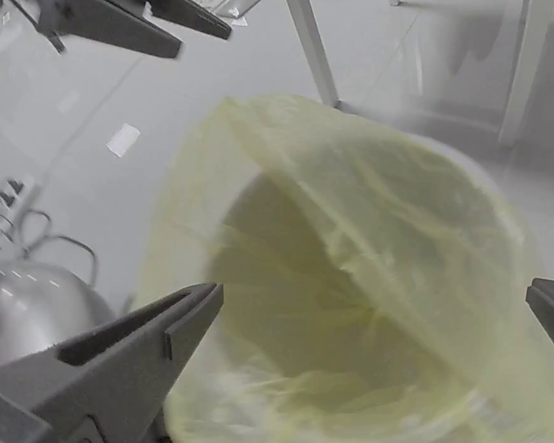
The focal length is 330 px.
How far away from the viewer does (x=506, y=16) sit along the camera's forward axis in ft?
1.69

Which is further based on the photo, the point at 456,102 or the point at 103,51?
the point at 103,51

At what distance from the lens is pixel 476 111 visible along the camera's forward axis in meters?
0.47

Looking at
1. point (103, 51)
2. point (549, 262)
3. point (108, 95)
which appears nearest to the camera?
point (549, 262)

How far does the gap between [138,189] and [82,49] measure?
954mm

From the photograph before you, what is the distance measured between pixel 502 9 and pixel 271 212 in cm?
73.4

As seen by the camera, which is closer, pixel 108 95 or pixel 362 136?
pixel 362 136

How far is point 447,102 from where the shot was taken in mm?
497

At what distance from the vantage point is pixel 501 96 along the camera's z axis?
17.98 inches

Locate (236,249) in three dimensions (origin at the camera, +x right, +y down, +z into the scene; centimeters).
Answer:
(-3.2, 2.2, 27.6)

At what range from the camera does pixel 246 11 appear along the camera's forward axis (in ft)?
2.88

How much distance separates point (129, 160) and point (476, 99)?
0.74 m

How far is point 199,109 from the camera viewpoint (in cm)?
74.5

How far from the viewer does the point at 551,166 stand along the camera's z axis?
0.38 m

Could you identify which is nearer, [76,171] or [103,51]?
[76,171]

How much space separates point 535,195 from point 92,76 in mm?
1289

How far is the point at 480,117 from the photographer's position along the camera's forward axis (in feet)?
1.51

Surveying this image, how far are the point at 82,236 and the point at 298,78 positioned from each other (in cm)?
57.7

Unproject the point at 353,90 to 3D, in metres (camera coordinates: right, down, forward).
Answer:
(0.143, -0.252, 0.592)

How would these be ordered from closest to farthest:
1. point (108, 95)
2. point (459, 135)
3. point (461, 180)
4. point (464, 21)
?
1. point (461, 180)
2. point (459, 135)
3. point (464, 21)
4. point (108, 95)

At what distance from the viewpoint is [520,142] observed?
41.4 cm

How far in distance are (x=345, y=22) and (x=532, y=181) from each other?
582 mm

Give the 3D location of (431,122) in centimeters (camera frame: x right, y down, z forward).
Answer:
(25.9, -16.1, 49.6)
